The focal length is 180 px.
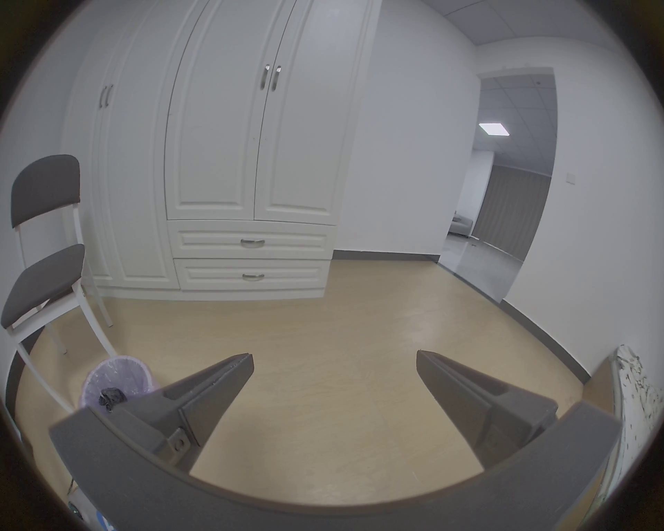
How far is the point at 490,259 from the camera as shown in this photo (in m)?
3.008

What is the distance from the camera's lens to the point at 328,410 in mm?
500

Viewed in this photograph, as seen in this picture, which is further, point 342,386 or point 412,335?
point 412,335

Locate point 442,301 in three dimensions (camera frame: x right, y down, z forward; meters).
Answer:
(0.873, 0.279, 1.263)

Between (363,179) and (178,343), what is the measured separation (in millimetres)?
1582

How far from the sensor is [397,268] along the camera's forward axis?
1.693 m

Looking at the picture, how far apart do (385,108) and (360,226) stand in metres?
1.034

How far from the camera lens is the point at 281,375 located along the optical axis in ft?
1.942

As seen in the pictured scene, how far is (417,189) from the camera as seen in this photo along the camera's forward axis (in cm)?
154.6

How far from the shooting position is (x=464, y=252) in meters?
2.970

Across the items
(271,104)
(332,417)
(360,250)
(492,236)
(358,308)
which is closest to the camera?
(332,417)

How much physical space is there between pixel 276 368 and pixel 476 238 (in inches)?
274.12

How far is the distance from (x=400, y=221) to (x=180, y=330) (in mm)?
1846

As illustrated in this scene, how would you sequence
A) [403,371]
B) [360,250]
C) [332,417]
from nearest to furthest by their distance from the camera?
1. [332,417]
2. [403,371]
3. [360,250]

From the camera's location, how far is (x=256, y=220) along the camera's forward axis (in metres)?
0.741

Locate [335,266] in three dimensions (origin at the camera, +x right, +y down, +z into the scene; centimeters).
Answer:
(3.5, 0.5, 151.0)

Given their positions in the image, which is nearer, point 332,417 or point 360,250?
point 332,417

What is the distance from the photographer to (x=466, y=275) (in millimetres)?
1855

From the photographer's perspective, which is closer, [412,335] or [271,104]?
[271,104]

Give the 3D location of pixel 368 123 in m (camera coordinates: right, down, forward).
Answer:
(0.283, -1.100, 1.153)

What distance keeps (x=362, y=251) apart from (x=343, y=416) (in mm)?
1368

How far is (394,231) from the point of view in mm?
1690

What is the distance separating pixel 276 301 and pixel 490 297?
6.496 ft
